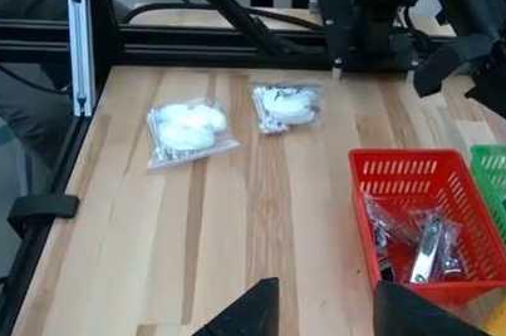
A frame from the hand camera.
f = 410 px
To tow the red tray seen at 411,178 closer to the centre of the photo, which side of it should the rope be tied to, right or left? left
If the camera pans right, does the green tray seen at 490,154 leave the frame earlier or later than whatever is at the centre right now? later
